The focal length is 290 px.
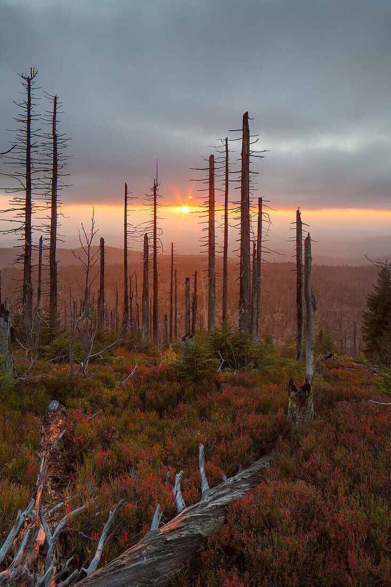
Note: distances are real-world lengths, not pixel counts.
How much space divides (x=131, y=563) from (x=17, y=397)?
503cm

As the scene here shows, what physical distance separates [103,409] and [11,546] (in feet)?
12.3

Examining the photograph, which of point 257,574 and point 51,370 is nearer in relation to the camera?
point 257,574

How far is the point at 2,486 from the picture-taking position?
11.6 ft

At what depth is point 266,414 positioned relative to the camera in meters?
6.15

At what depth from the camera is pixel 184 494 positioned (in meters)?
3.70

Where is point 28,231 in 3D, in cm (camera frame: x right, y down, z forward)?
(-1058, -389, 1802)

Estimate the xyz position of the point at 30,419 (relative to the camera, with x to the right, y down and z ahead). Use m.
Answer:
(-3.18, 2.43, 5.50)

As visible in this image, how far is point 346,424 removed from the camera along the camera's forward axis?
5125 millimetres

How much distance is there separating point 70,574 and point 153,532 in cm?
83

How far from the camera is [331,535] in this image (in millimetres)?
2852

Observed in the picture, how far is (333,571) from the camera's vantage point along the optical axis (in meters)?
2.54

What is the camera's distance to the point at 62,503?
11.2ft

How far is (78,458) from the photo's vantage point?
4859 millimetres

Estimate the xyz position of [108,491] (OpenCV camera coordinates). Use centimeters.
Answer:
(-113, 257, 370)

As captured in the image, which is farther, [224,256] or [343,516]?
[224,256]

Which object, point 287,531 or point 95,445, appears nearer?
point 287,531

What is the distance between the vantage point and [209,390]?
759cm

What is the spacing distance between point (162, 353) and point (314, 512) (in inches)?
629

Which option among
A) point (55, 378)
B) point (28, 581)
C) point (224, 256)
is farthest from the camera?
point (224, 256)

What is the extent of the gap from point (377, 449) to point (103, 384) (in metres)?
6.22

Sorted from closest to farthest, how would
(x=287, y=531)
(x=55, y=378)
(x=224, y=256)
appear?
1. (x=287, y=531)
2. (x=55, y=378)
3. (x=224, y=256)

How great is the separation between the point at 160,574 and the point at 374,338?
105 ft
